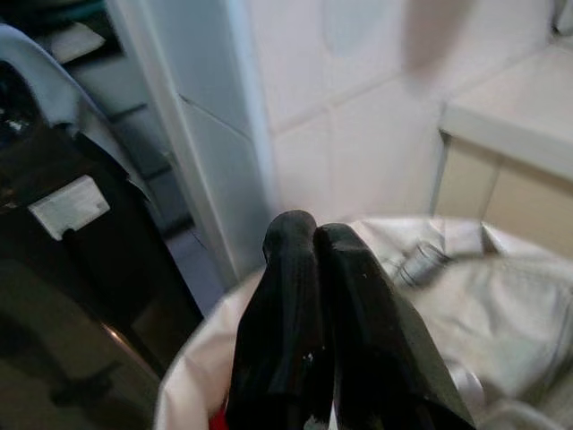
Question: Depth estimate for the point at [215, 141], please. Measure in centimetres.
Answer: 31.7 centimetres

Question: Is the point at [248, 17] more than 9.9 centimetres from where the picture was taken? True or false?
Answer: true

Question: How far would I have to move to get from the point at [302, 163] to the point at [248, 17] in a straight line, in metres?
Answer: 0.113 metres

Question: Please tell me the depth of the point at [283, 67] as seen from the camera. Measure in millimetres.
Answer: 228 millimetres

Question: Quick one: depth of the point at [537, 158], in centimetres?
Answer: 31.9 centimetres

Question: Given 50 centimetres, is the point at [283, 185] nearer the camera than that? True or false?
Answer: true

